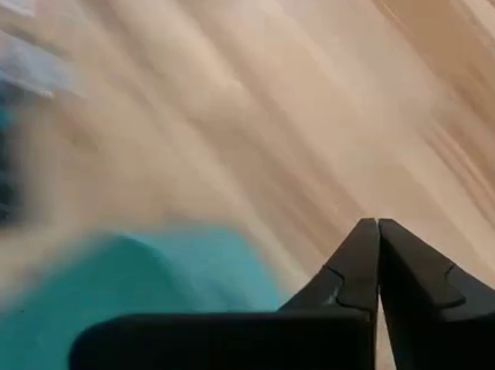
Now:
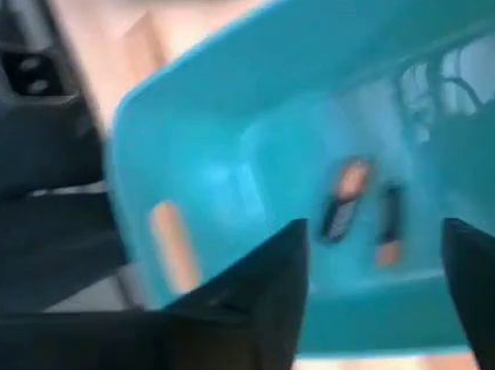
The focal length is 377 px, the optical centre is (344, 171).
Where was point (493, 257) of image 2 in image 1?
on the gripper
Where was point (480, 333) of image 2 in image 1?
on the gripper
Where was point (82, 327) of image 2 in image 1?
on the gripper
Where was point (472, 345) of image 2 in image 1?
on the gripper
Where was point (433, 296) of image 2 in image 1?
out of view
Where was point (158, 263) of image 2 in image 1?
out of view
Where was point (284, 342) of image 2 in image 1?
on the gripper
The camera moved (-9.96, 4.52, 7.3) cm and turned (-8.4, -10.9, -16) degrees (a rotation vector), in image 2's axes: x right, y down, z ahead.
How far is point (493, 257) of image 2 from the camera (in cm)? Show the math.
In image 1: it moves with the camera, so can't triangulate
Depth ≈ 7.8 cm
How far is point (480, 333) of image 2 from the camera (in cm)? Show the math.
In image 1: it moves with the camera, so can't triangulate
Depth ≈ 8.3 cm
